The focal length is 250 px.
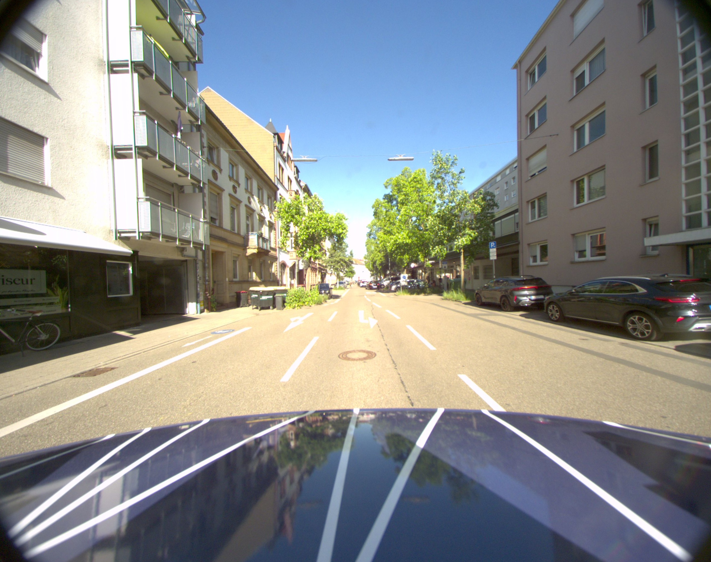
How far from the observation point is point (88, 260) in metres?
7.64

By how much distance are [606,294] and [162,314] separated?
17.4m

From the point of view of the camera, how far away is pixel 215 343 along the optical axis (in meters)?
7.53

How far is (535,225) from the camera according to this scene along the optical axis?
1548cm

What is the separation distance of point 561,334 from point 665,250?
19.0 feet

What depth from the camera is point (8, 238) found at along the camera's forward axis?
508 centimetres

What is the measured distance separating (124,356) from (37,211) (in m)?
4.37

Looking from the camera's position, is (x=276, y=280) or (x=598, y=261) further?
(x=276, y=280)

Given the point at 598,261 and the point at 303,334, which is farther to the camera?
the point at 598,261

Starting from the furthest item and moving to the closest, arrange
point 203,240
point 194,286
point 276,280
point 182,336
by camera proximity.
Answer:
point 276,280
point 194,286
point 203,240
point 182,336

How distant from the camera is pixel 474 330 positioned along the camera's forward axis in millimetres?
8010

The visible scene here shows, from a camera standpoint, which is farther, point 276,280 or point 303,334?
point 276,280

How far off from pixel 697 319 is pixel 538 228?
463 inches

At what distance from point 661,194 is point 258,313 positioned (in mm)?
17809

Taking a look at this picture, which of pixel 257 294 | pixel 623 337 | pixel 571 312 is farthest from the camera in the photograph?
pixel 257 294

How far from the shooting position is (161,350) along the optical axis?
6952mm

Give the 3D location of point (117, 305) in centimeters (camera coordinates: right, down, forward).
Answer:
(-811, 74, 847)

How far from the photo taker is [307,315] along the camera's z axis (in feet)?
41.9

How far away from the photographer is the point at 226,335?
868cm

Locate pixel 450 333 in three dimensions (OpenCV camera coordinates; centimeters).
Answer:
(284, 151, 760)

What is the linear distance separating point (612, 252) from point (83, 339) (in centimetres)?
1962

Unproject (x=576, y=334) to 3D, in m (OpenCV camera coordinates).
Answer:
(6.47, 1.48, 7.35)

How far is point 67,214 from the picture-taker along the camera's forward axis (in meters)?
7.09
